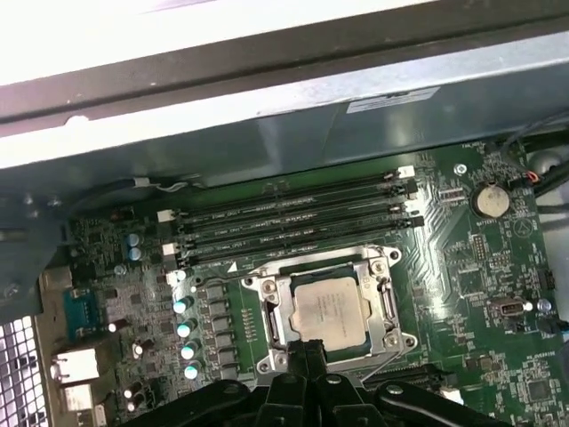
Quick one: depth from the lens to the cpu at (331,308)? 21.6 centimeters
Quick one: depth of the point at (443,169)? 22.6 centimeters
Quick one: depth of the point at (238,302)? 22.6 centimeters
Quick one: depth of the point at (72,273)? 20.6 centimeters
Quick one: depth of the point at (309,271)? 21.8 centimeters
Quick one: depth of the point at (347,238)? 22.4 centimeters
